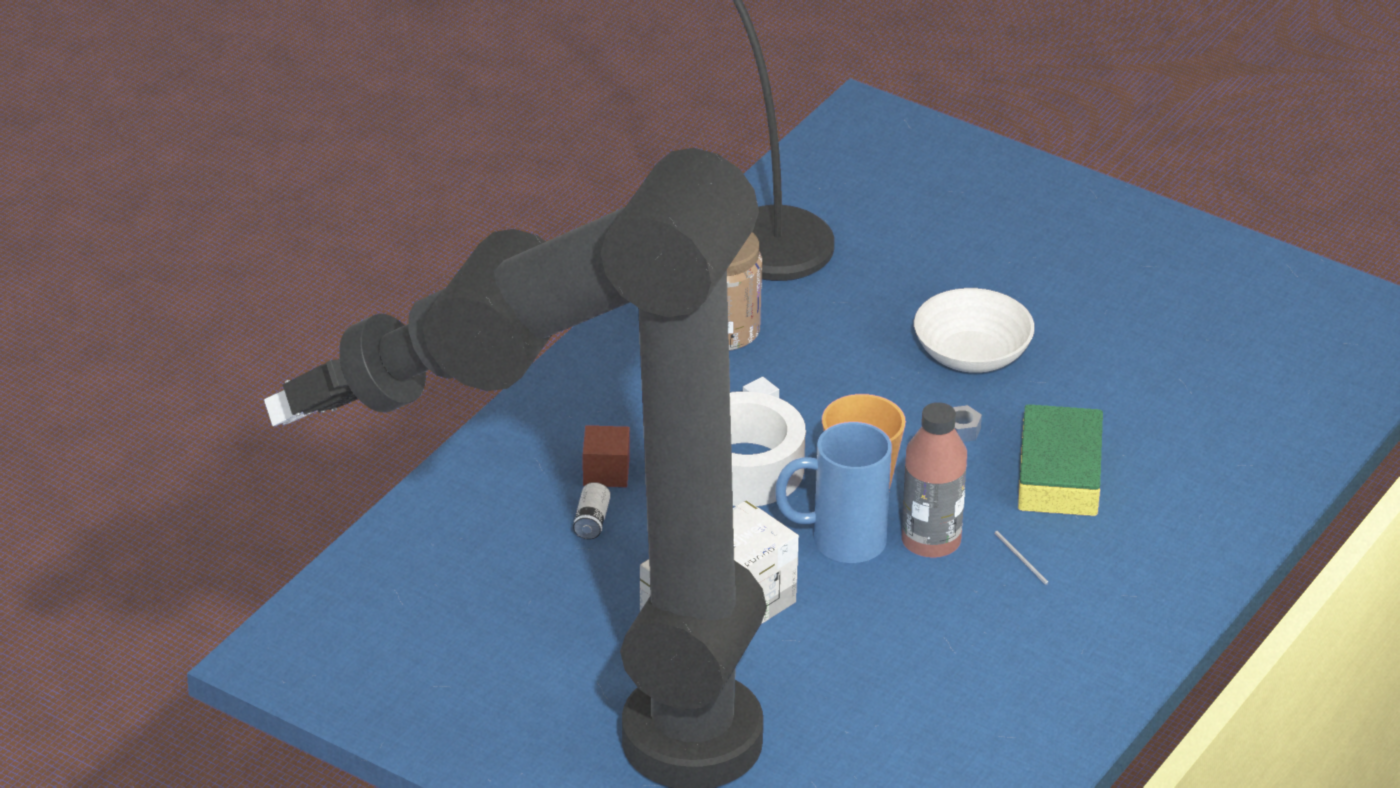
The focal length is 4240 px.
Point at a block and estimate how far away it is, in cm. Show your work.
Location: (606, 455)
Endpoints: (604, 485), (607, 426)
Size in pixels = √((607 - 604)² + (485 - 426)²) = 59 px
True size ≈ 5.4 cm
Depth = focal length × true size / size in pixels = 4240 × 5.4 / 59 = 388.1 cm
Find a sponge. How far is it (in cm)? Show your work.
Location: (1061, 460)
Endpoints: (1021, 457), (1100, 462)
Size in pixels = √((1100 - 1021)² + (462 - 457)²) = 79 px
True size ≈ 7.2 cm
Depth = focal length × true size / size in pixels = 4240 × 7.2 / 79 = 386.4 cm
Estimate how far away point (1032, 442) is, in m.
3.910
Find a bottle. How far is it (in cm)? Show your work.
Location: (934, 485)
Endpoints: (905, 477), (964, 481)
Size in pixels = √((964 - 905)² + (481 - 477)²) = 59 px
True size ≈ 5.3 cm
Depth = focal length × true size / size in pixels = 4240 × 5.3 / 59 = 380.9 cm
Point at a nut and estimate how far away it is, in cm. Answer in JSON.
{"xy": [967, 423], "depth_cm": 398.6}
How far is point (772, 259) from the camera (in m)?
4.155
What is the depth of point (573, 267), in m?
3.347
